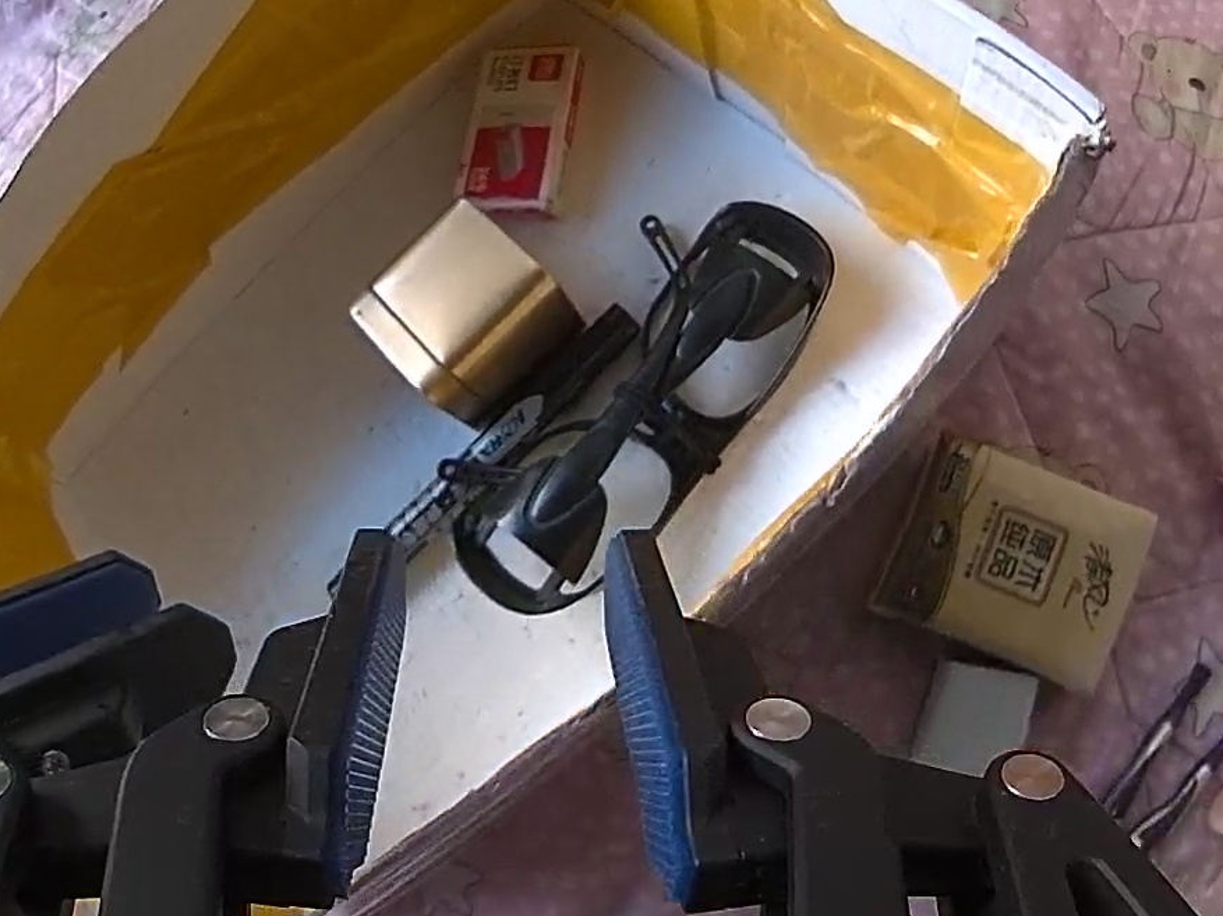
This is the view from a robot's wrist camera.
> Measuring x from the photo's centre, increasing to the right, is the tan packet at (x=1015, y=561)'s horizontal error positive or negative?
positive
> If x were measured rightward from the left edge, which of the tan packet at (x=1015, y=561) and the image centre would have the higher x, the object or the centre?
the object
